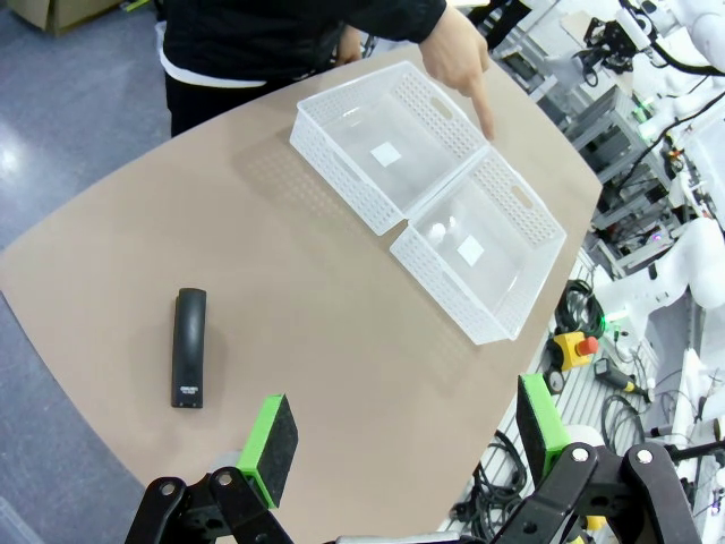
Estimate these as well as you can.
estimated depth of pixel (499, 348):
0.601 m
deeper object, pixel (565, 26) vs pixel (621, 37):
pixel (565, 26)
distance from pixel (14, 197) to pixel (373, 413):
1.548 m
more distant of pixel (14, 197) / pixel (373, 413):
pixel (14, 197)
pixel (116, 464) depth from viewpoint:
1.030 m
